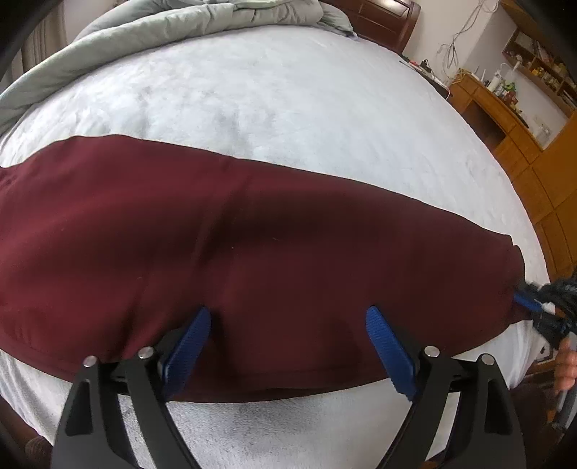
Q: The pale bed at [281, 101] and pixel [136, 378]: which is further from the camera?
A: The pale bed at [281, 101].
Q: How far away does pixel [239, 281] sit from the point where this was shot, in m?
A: 0.120 meters.
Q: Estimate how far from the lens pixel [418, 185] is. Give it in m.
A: 0.242 meters.
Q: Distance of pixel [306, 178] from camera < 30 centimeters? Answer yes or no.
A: Yes.
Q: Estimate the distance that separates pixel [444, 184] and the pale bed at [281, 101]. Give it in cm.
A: 27.2 centimeters.
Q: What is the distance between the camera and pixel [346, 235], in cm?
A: 14.5 centimeters.
